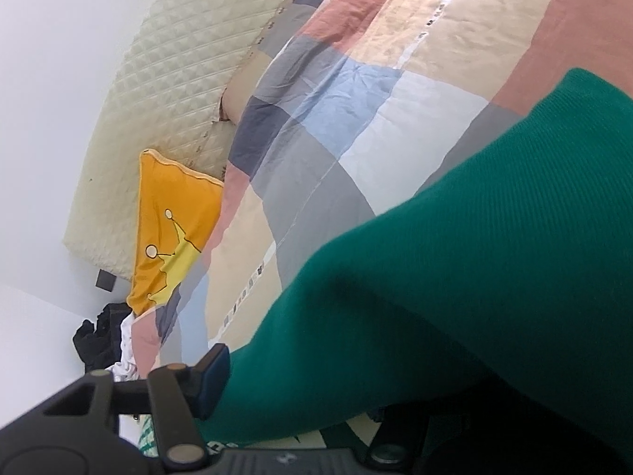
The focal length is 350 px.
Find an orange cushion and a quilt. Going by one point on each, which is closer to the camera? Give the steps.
Orange cushion: pixel (170, 233), depth ~ 101.5 cm
Quilt: pixel (353, 135), depth ~ 45.7 cm
Depths: 45.7 < 101.5
Answer: quilt
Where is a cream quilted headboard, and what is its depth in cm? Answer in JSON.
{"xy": [170, 97], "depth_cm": 92.7}
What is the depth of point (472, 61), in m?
0.296
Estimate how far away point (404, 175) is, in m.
0.331
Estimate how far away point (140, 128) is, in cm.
97.6
